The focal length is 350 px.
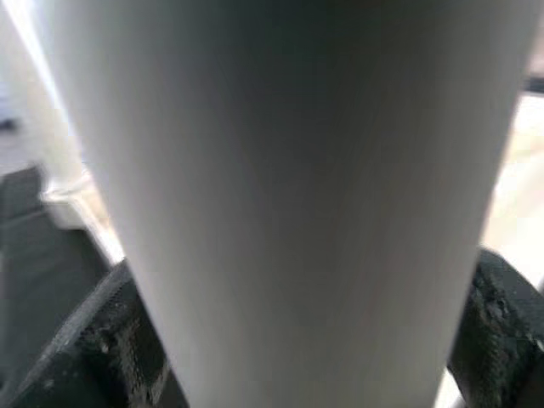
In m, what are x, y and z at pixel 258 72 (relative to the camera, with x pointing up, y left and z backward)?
(0.015, 0.002, -0.040)

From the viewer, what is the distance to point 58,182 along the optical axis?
1.108 feet

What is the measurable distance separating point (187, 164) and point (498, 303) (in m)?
0.06

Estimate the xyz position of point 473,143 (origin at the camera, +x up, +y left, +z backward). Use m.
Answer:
(0.008, -0.028, -0.047)

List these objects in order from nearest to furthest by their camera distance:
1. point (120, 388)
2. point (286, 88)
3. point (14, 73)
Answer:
point (286, 88), point (120, 388), point (14, 73)

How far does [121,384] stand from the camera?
6.1 cm

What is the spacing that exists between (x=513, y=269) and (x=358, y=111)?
0.05 metres

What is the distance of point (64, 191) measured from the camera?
0.34 metres

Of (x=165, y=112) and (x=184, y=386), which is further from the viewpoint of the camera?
(x=184, y=386)

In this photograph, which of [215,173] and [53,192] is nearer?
[215,173]

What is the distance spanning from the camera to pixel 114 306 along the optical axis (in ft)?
0.21

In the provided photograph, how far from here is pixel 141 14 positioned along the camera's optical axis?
0.126 feet

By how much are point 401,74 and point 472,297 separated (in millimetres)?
48

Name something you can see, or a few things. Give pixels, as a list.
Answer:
- leg [280, 205]

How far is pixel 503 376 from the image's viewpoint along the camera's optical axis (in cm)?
6.1

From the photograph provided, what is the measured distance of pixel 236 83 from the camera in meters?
0.04

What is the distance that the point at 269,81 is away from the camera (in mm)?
40

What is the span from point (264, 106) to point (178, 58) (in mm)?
11
